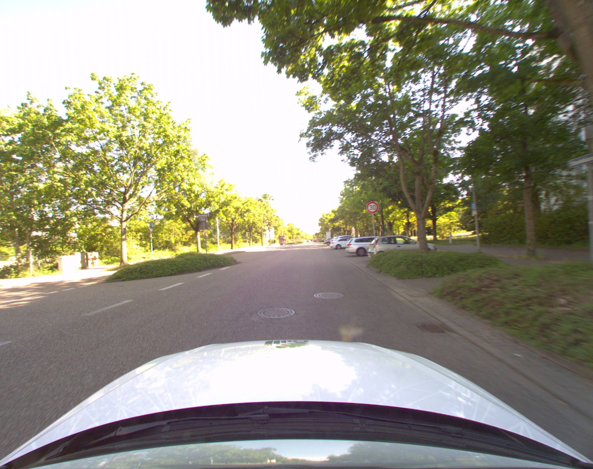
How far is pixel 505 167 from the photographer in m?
10.9

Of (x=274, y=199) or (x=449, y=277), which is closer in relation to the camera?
(x=449, y=277)

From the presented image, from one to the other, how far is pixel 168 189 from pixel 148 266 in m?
9.46

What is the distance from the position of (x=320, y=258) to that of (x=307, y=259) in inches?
48.7

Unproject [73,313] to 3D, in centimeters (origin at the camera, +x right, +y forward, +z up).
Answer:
(-532, 606, -185)

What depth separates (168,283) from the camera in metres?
10.5

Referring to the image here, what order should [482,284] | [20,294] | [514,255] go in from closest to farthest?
[482,284]
[20,294]
[514,255]

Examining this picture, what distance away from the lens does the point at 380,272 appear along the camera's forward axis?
441 inches

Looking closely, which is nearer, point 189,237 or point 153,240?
point 153,240

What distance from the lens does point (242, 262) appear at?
64.1 feet

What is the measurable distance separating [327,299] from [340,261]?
10.7m

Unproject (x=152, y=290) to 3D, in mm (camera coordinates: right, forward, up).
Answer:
(-5019, 9001, -1909)

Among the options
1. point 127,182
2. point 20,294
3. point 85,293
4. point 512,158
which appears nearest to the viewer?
point 85,293

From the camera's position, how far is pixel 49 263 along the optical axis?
15.7 metres

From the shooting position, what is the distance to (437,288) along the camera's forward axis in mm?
6363

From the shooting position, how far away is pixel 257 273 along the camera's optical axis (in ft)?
40.3

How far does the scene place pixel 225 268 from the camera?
50.8 feet

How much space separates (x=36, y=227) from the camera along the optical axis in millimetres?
14799

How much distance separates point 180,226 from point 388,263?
101 ft

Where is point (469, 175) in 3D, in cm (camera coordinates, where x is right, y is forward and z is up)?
(938, 1527, 319)

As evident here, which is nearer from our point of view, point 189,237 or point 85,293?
point 85,293

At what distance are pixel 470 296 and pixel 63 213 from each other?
20.8 meters

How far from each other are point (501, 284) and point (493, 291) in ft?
1.09
